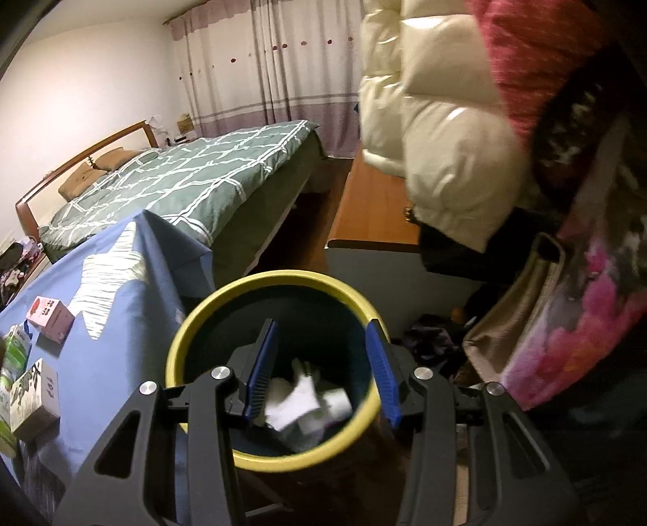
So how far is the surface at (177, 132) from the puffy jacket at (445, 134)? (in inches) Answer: 146.7 in.
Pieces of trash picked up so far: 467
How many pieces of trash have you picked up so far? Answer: 467 pieces
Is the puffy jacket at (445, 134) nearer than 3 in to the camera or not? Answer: No.
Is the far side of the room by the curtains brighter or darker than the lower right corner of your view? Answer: The area by the curtains is brighter than the lower right corner.
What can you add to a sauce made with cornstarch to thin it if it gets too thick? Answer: A little water or stock
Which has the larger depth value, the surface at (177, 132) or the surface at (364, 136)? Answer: The surface at (177, 132).
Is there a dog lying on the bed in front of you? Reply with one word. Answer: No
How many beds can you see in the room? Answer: One bed
